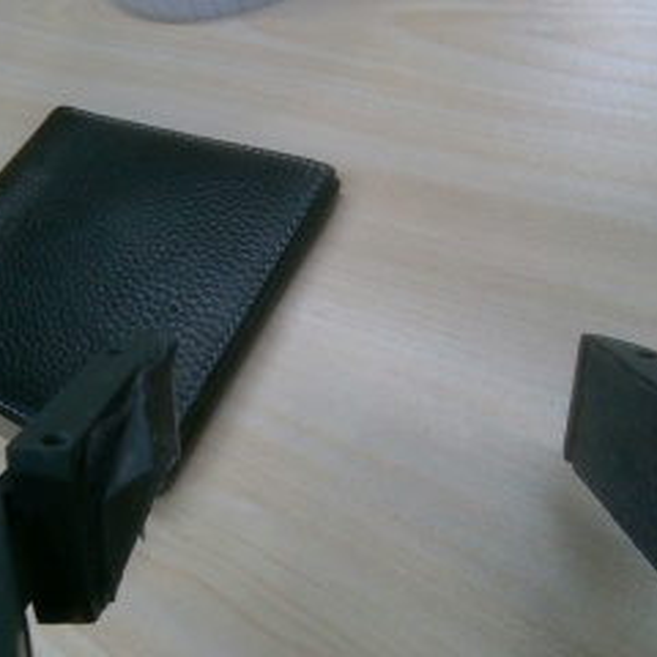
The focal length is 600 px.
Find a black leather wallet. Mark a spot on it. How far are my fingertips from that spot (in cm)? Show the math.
Where the fingertips would meet: pixel (363, 362), depth ≈ 11.2 cm
Black leather wallet: pixel (138, 225), depth ≈ 17.8 cm
Forward = object depth - fingertip depth = 17.8 - 11.2 = 6.6 cm
Right of the fingertips ≈ -6.2 cm
Down from the fingertips ≈ -3.7 cm
Straight-line distance = √(forward² + right² + down²) = √(6.6² + (-6.2)² + (-3.7)²) = 9.8 cm
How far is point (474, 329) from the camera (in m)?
0.143
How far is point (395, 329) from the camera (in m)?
0.149
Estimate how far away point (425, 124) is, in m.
0.176
